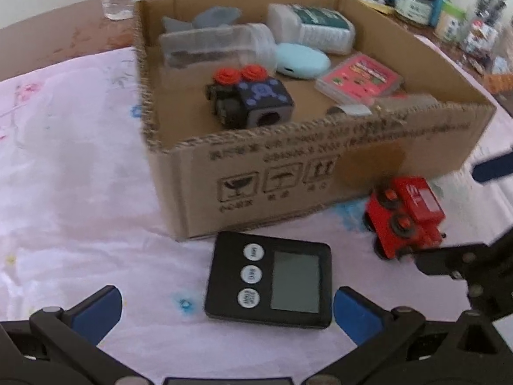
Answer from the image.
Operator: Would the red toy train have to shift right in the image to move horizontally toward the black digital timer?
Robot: no
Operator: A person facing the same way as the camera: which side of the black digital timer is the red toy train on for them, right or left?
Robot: right
